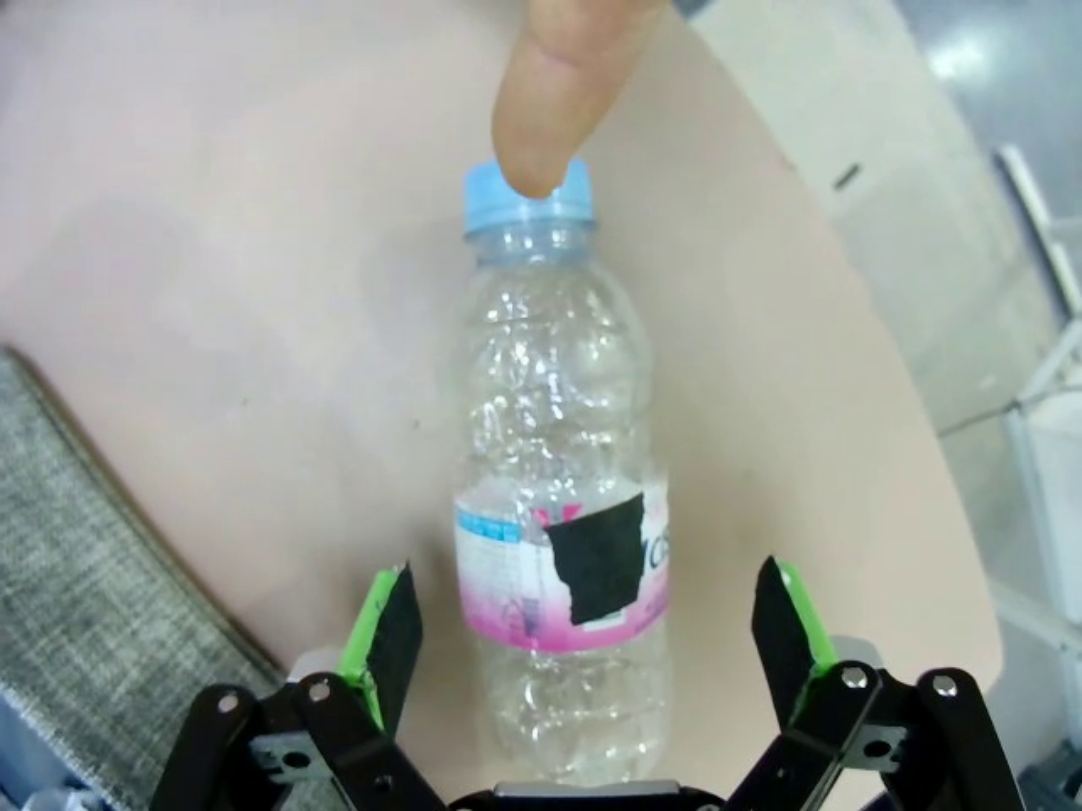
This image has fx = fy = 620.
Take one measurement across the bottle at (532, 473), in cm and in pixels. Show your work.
True size ≈ 4.8 cm
Edge pixels: (459, 475), (662, 471)
Apparent size = √((662 − 459)² + (475 − 471)²) = 203 px
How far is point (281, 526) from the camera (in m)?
0.176
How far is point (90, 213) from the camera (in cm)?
15.5
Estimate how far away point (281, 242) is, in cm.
16.5
